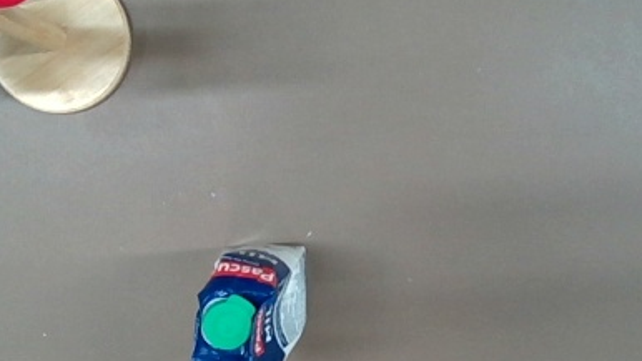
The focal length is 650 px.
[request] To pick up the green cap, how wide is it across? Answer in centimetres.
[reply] ~3.2 cm
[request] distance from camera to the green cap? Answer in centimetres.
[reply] ~41.1 cm
